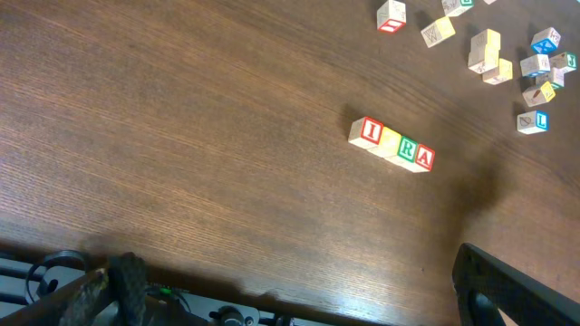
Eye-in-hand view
To separate the wood block at column 538, row 94 from the wooden block at column 365, row 128 by inserting the gripper between them, on which side of the wooden block at column 365, row 128 does it enter in the image, right or left?

right

Which of the wood block at column 538, row 94 or the wooden block at column 365, row 128 would a right-to-left scan of the image pass over second?

the wooden block

